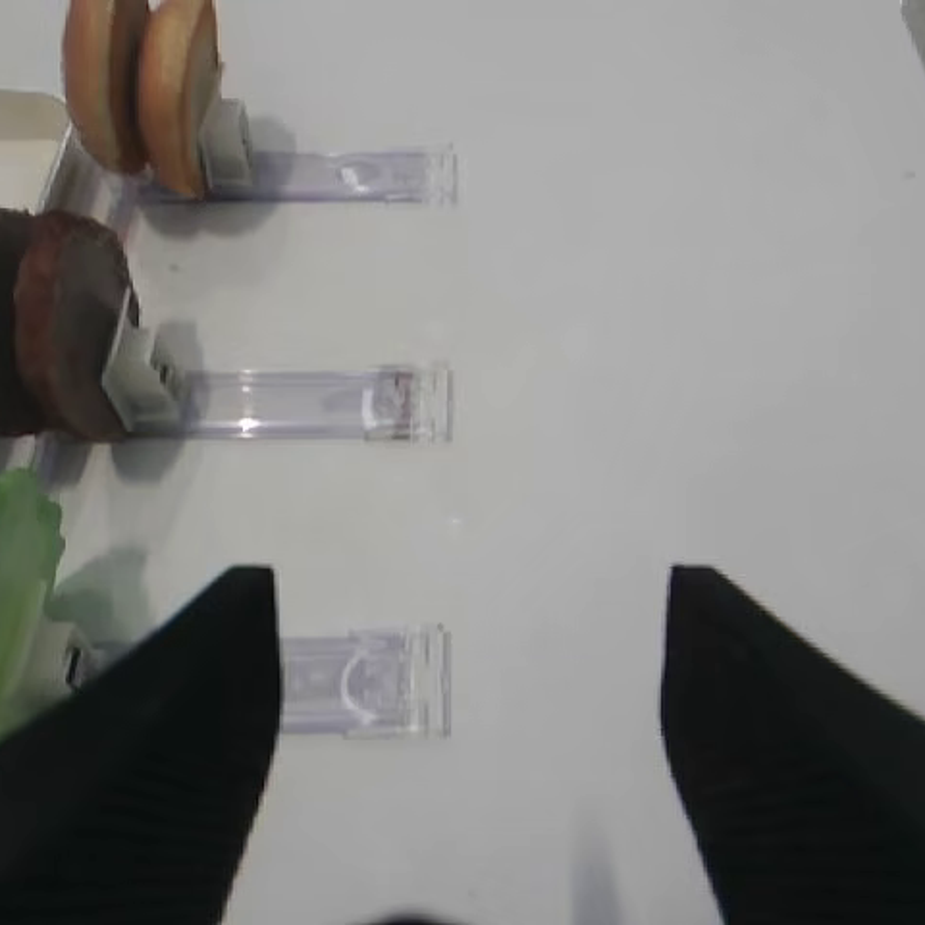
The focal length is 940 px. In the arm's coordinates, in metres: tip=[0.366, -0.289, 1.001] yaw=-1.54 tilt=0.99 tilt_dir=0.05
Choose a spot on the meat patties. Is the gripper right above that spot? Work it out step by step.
Meat patties: pixel (22, 318)
Where the gripper would land: (488, 907)
Gap right in the picture ≈ -0.162 m
Gap up in the picture ≈ 0.174 m
Picture right, in the arm's axes = (cos(yaw), sin(yaw)) = (cos(-1.54), sin(-1.54)) = (0.031, -1.000)
Picture up, in the arm's axes = (-sin(yaw), cos(yaw)) = (1.000, 0.031)
Move = gap right × picture right + gap up × picture up = -0.162 × (0.031, -1.000) + 0.174 × (1.000, 0.031) = (0.169, 0.167) m
Target = tip + move = (0.366, -0.289) + (0.169, 0.167) = (0.535, -0.122) m
Length of the move = √(0.169² + 0.167²) = 0.238 m
Lined up (within 0.02 m)? 0.238 ≥ 0.02, so no
